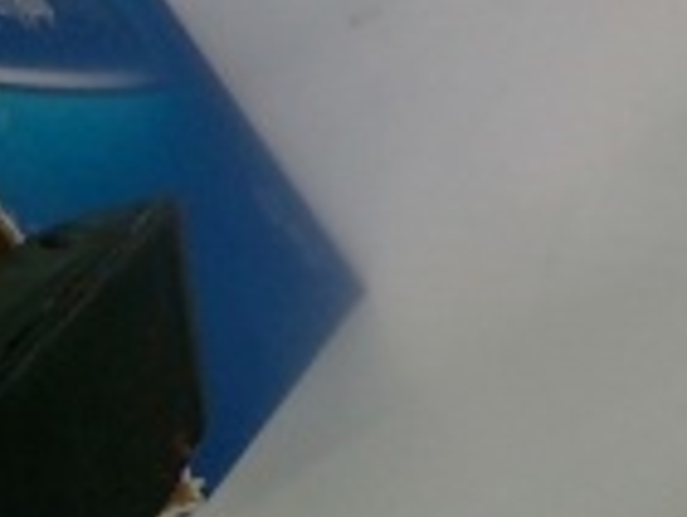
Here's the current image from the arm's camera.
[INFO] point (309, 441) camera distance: 41.1 cm.
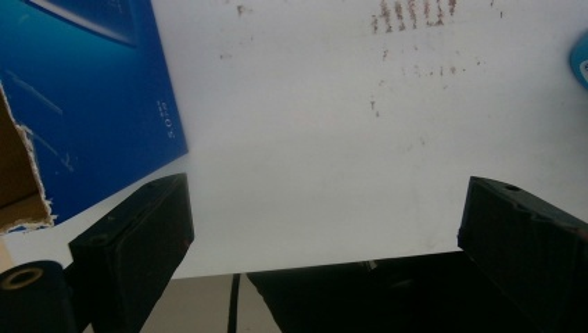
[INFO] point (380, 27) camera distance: 26.1 cm.
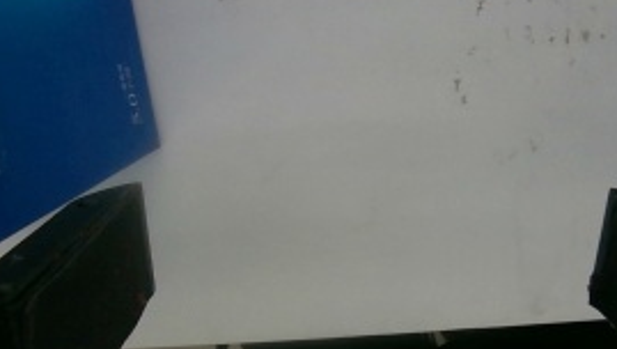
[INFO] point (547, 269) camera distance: 31.8 cm.
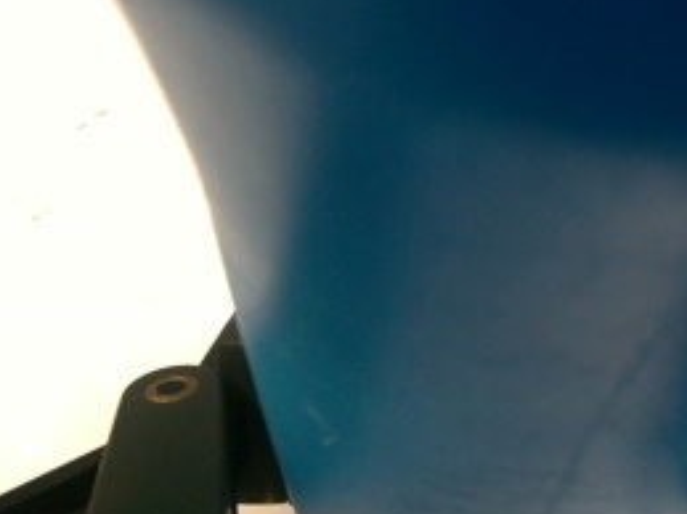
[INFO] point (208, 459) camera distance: 6.6 cm.
